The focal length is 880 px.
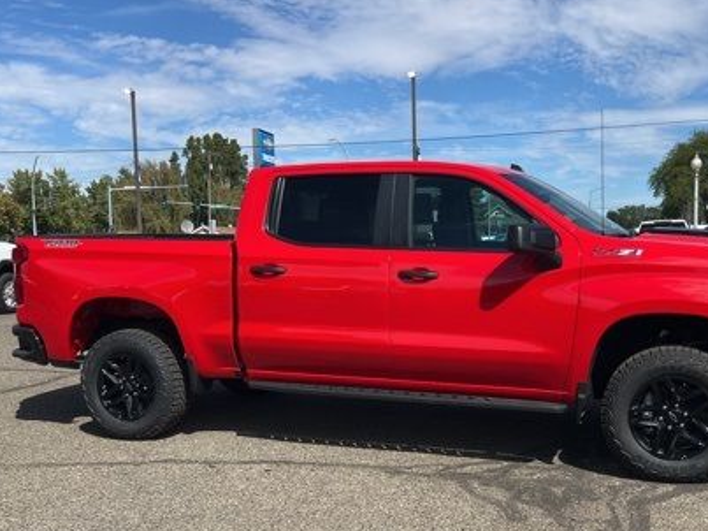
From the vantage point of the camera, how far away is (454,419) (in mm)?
6786

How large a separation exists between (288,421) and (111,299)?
1.63m

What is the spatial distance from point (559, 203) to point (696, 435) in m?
1.67

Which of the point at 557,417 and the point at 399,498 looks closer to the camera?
the point at 399,498

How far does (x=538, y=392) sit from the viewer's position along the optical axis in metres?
5.31

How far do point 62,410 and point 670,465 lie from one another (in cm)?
503

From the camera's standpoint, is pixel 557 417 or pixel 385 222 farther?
pixel 557 417

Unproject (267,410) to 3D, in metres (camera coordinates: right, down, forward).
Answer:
(-0.72, 1.21, 7.37)

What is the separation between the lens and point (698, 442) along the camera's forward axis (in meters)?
5.01

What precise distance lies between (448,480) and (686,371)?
1518 millimetres

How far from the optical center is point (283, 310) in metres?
5.87

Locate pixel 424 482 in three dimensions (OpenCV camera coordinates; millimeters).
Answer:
(416, 1285, 5155)

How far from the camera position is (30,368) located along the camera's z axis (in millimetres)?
9883

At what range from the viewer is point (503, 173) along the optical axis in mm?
5633

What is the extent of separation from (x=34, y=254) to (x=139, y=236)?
80cm

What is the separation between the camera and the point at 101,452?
20.0 feet

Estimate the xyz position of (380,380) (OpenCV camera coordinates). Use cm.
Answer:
(17, 75, 572)

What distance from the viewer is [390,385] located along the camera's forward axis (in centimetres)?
571

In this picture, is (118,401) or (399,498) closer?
(399,498)

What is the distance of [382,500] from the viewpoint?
15.9 ft

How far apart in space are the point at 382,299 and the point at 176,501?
173cm
